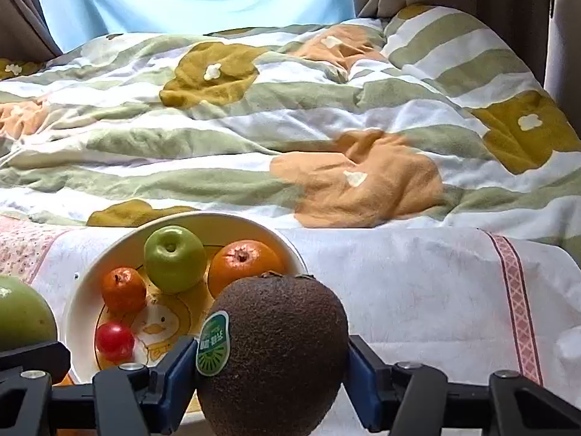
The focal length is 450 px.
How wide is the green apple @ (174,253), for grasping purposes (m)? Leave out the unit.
0.050
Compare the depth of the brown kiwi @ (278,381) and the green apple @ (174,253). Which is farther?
green apple
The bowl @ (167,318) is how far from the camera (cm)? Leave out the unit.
35.7
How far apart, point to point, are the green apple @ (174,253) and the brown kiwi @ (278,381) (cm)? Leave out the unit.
24.4
